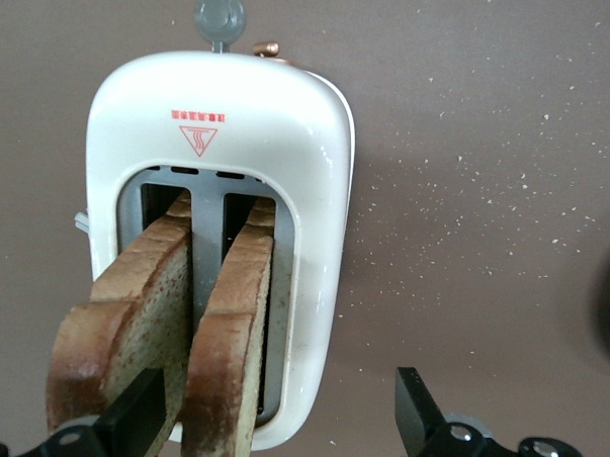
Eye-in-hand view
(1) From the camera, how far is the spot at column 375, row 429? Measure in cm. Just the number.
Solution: 41.6
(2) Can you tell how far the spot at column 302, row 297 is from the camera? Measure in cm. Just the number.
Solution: 19.4
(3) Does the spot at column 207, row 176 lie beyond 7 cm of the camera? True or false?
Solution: True
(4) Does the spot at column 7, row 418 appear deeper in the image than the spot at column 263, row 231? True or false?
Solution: True
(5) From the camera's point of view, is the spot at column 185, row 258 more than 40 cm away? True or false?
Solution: False
